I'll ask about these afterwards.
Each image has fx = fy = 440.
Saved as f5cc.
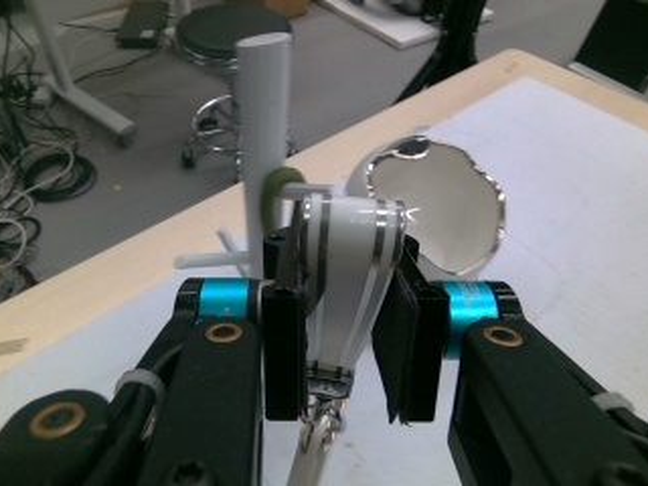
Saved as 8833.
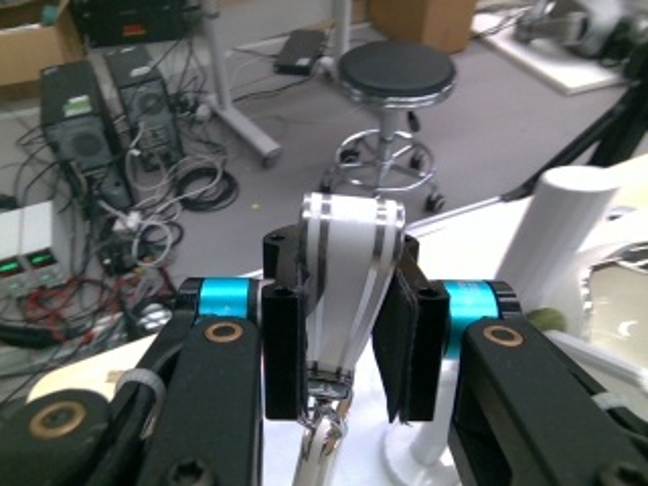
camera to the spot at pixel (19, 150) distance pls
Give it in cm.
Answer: 168.1 centimeters
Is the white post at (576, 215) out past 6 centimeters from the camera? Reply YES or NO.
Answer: YES
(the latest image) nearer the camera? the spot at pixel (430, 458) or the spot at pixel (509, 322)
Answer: the spot at pixel (509, 322)
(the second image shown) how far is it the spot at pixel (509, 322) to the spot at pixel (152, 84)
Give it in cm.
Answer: 152.1 centimeters
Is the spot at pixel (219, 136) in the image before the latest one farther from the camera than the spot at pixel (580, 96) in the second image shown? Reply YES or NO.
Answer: NO
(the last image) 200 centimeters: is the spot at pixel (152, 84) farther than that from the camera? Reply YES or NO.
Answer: NO
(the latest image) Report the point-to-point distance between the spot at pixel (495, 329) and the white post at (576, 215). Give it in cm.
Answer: 8.1 centimeters
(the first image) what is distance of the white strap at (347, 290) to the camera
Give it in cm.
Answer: 9.2 centimeters
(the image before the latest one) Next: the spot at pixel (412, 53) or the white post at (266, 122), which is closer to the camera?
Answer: the white post at (266, 122)
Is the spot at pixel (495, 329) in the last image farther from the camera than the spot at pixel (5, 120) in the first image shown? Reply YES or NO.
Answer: NO
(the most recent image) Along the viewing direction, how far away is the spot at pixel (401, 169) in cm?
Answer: 152.4 centimeters
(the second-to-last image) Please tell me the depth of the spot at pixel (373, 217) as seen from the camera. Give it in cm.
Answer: 8.6 centimeters
